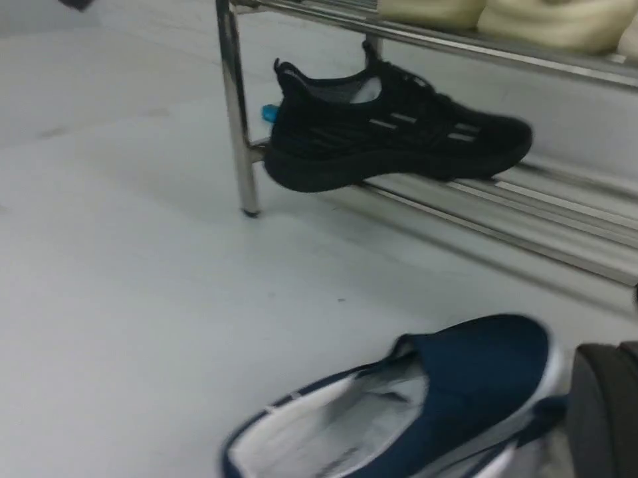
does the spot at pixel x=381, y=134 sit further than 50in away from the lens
no
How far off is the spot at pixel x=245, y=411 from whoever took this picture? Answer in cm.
around 43.7cm
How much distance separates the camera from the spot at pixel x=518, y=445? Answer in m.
around 0.318m
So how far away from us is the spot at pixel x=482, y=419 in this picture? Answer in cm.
around 35.0cm
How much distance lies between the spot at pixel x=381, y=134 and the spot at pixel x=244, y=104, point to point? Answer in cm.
around 14.9cm
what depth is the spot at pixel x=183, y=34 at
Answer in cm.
around 146.4cm
